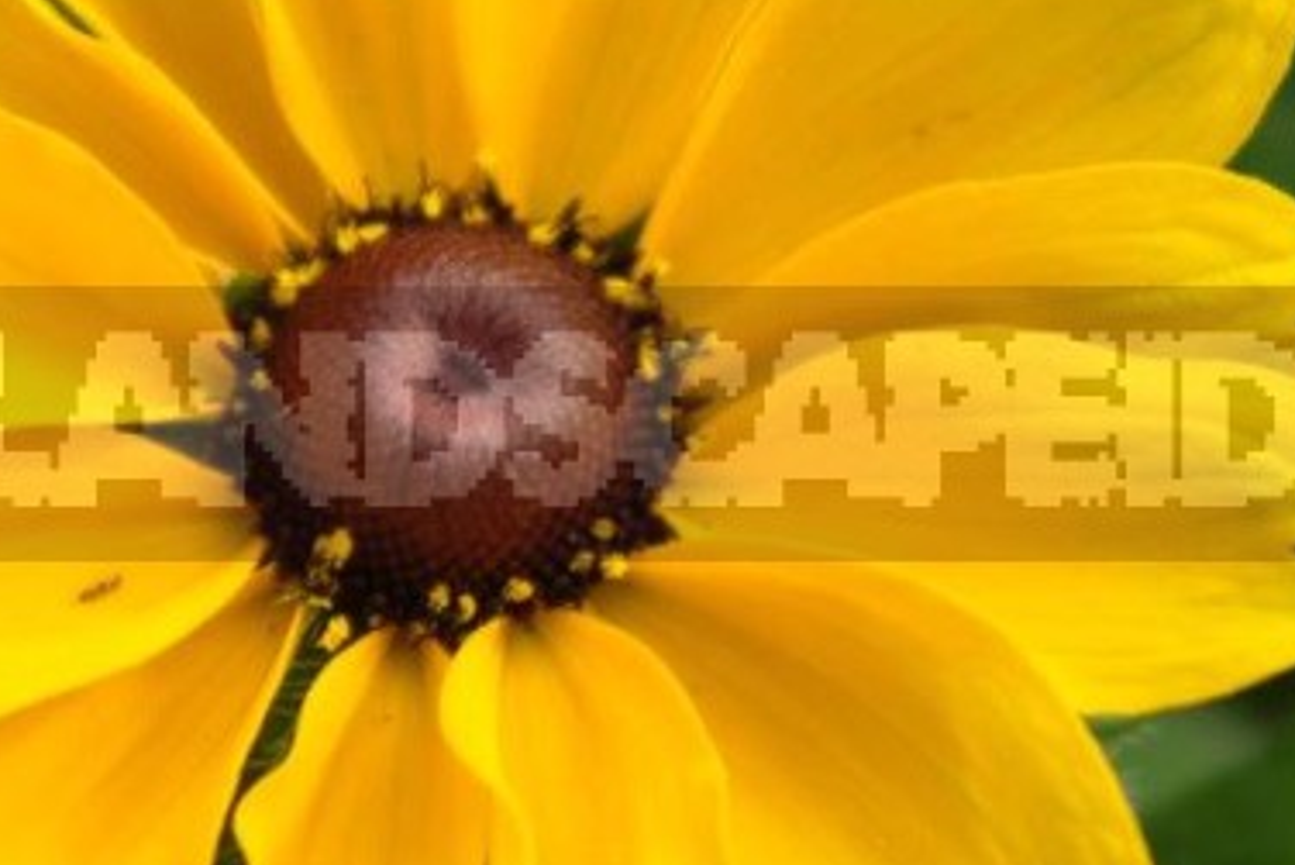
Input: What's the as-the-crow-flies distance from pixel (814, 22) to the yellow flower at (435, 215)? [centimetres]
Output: 2.0 cm
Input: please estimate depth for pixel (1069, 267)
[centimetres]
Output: 20.9 cm
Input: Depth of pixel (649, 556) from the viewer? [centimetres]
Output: 22.0 cm
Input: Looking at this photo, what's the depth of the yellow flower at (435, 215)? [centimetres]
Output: 22.8 cm
